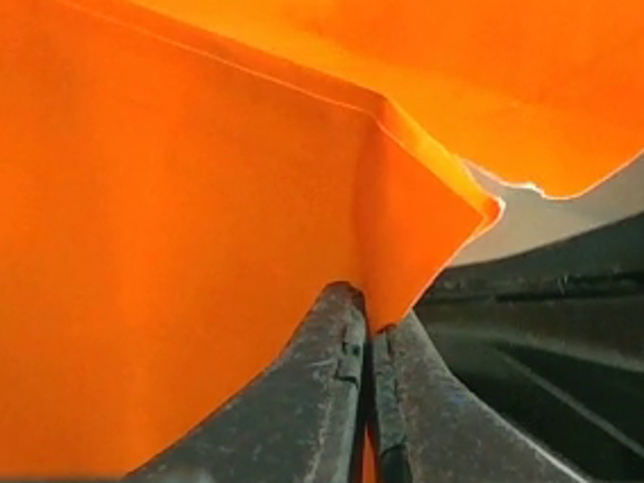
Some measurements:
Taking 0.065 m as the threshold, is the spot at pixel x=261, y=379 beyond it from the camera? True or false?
true
